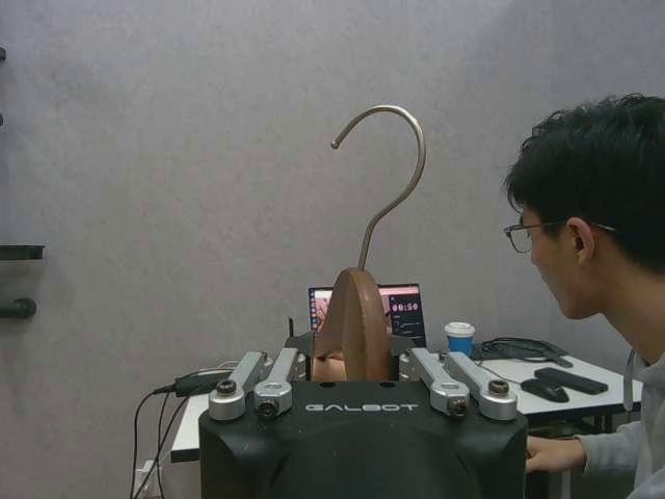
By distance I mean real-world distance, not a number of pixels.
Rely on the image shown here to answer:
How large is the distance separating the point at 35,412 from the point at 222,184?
855mm

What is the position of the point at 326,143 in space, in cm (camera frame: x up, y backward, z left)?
(34.0, -128.4, 0.3)

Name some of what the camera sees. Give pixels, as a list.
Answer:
- metal hook (423, 155)
- wooden hanger (358, 317)

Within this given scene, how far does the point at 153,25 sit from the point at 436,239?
1111mm

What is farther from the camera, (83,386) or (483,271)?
(483,271)

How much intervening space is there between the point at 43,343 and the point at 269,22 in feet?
3.869

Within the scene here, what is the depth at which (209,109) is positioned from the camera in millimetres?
1240

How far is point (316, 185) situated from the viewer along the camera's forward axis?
131.0 centimetres

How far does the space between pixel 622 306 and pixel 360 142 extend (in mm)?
998

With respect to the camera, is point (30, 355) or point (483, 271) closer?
point (30, 355)

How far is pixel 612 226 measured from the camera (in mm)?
445

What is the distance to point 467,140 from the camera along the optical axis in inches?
55.45

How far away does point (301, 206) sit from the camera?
130.3 cm

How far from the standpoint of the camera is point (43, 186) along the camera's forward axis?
115.8 centimetres

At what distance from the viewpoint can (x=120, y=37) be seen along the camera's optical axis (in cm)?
118.6

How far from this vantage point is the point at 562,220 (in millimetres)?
485

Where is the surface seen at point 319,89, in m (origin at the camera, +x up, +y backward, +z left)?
(0.520, -1.304, 0.027)

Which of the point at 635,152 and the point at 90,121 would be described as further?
the point at 90,121
